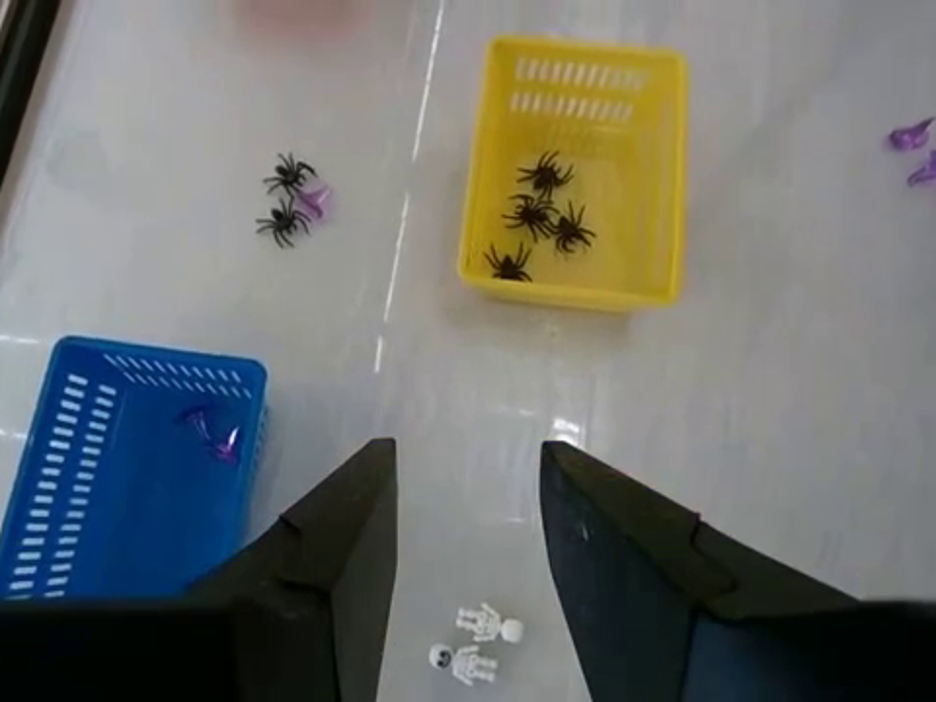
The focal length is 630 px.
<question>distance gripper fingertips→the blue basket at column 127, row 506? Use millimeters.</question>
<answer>308 mm</answer>
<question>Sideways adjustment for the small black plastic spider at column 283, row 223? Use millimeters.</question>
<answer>Left by 92 mm</answer>
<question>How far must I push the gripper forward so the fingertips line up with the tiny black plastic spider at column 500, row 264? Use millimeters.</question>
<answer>281 mm</answer>
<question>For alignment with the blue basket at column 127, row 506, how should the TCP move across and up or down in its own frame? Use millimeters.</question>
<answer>Left by 173 mm, down by 146 mm</answer>
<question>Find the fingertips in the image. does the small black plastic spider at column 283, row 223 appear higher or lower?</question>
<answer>Higher</answer>
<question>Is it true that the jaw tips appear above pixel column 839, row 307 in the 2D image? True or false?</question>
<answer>False</answer>
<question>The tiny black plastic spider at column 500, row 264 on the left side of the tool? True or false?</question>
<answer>False</answer>
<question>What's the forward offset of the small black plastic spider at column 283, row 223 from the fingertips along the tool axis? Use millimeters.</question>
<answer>303 mm</answer>
